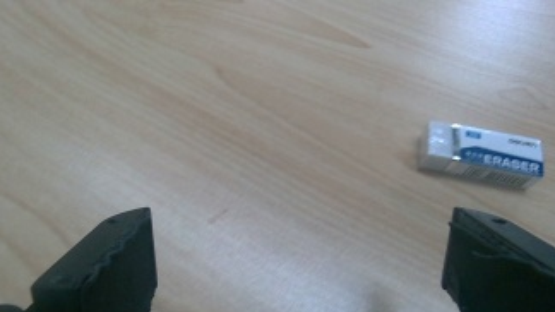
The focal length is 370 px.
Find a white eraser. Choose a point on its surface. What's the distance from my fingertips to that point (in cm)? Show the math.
Where the fingertips would meet: pixel (296, 227), depth ≈ 11.2 cm
White eraser: pixel (475, 153), depth ≈ 14.0 cm
Ahead = object depth − fingertip depth = 14.0 − 11.2 = 2.8 cm
Right of the fingertips ≈ 7.0 cm
Down from the fingertips ≈ -2.6 cm
Distance = √(ahead² + right² + down²) = √(2.8² + 7.0² + (-2.6)²) = 8.0 cm
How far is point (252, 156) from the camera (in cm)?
15.3
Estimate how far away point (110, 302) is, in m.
0.07
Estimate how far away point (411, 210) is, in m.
0.14
